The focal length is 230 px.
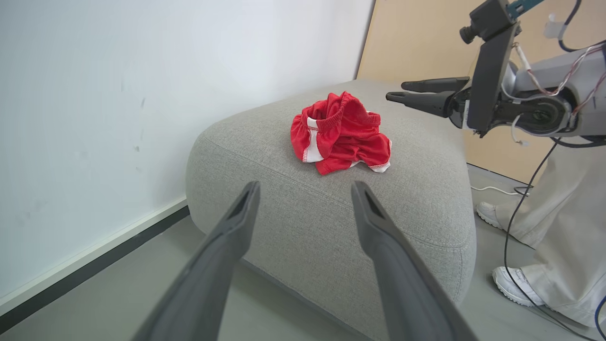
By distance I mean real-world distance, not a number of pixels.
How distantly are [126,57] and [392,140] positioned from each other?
1.704ft

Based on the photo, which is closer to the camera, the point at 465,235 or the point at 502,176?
the point at 465,235

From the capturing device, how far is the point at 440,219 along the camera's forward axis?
1.088 feet

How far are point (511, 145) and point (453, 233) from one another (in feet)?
4.661

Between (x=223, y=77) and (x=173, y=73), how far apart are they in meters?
0.139

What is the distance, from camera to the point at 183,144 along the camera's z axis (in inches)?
21.98

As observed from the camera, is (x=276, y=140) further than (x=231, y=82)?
No

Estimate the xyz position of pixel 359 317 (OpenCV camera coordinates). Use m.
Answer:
(0.091, 0.229, 0.378)

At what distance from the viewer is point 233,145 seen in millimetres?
412

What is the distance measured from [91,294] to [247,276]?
1.030 feet

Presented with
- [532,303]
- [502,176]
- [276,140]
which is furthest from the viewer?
[502,176]

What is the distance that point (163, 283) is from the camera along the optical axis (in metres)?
0.488

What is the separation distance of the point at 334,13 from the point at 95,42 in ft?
2.918

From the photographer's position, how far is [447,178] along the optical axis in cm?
41.2

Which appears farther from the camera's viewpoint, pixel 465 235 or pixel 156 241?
pixel 156 241

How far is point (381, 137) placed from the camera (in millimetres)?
364

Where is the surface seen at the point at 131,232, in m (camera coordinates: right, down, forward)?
(-0.396, 0.118, 0.508)

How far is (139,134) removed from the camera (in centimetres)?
45.6

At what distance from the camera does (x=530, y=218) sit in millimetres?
757

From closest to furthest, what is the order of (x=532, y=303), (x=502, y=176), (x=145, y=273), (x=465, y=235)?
(x=465, y=235)
(x=145, y=273)
(x=532, y=303)
(x=502, y=176)

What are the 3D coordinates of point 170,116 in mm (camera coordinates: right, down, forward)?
(-298, -142, 499)

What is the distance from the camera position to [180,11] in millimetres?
428

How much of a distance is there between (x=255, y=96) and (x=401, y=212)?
0.577 meters
